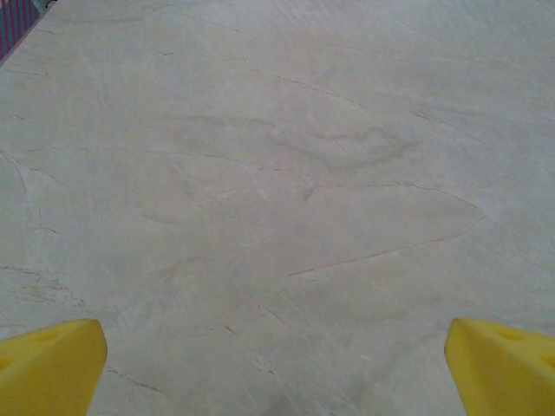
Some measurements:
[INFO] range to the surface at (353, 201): 20 cm
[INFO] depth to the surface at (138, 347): 16 cm
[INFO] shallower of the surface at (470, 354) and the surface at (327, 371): the surface at (470, 354)
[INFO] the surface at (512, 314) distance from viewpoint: 16 cm
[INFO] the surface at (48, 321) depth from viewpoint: 17 cm
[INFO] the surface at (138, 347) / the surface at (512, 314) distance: 18 cm
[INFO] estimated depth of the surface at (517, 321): 16 cm
